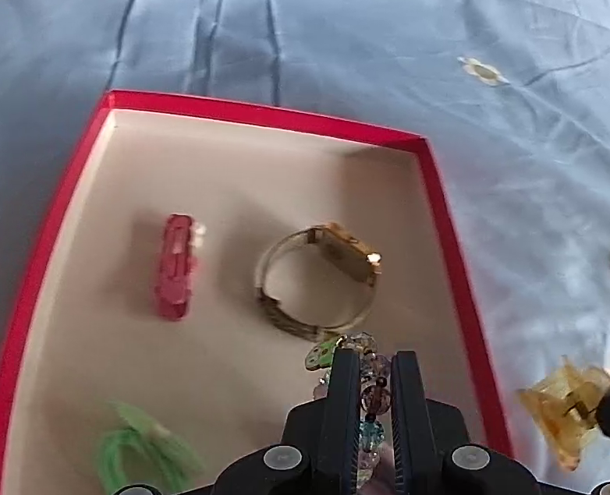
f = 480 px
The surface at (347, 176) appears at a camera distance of 30.3 centimeters.
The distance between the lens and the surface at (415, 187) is 30.3 centimeters.
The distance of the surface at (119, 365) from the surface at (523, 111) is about 37.1 centimeters.
